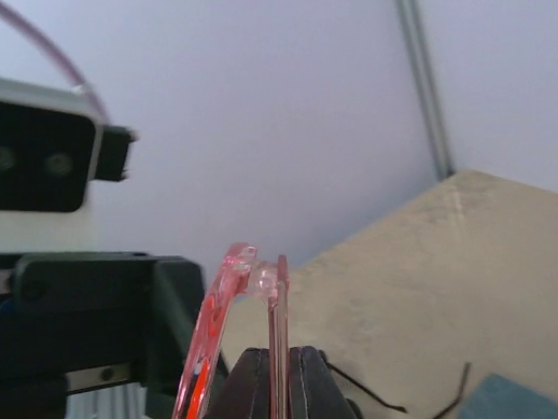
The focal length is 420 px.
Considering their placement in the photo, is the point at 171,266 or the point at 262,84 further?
the point at 262,84

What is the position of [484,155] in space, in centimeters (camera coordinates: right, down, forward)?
(37.5, -9.8, 77.0)

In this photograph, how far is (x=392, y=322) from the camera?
0.560 meters

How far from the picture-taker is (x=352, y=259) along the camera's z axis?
28.30 inches

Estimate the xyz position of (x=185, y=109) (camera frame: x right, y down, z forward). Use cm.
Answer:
(-14.6, -15.6, 66.4)

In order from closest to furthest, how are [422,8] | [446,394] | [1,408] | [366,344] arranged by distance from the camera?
1. [1,408]
2. [446,394]
3. [366,344]
4. [422,8]

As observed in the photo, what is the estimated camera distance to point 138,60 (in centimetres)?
61.9

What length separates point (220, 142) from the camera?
27.52 inches

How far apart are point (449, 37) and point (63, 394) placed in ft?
2.454

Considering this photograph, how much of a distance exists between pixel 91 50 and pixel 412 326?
0.577 metres

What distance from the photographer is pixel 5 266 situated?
0.521ft

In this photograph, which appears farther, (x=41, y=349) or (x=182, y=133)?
(x=182, y=133)

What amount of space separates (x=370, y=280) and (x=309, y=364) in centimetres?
59.5

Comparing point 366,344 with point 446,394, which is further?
point 366,344

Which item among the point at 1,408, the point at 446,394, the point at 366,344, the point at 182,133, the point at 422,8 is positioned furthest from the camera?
the point at 422,8

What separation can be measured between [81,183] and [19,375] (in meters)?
0.078

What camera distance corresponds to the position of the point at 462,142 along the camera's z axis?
0.806 meters

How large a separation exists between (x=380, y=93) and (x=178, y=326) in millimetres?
708

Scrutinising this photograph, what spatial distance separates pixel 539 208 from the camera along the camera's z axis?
0.645 m

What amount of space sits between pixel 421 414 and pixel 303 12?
0.598 meters

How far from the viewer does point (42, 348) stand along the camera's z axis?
16.4 cm

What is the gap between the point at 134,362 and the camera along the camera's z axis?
0.190 m

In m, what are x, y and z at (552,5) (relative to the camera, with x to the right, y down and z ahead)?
(0.342, -0.255, 0.531)
